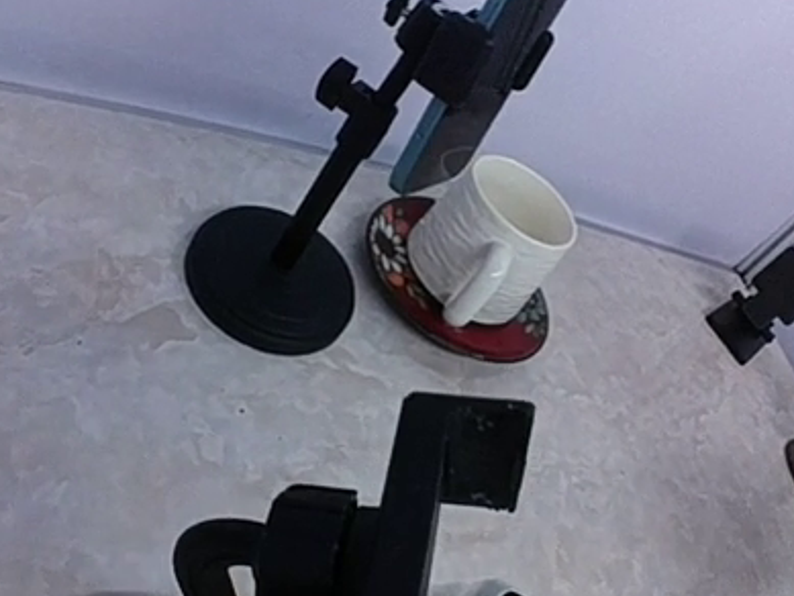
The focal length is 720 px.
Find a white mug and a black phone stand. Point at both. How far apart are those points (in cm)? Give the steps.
White mug: pixel (486, 243), depth ≈ 47.2 cm
Black phone stand: pixel (270, 280), depth ≈ 43.3 cm
Gap in the image plane ≈ 13.8 cm
Depth gap = 47.2 - 43.3 = 3.9 cm
Straight-line distance = √(gap in the image plane² + depth gap²) = √(13.8² + 3.9²) = 14.3 cm
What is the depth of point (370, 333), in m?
0.47
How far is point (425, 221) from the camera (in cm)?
52.1
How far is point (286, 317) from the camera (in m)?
0.42
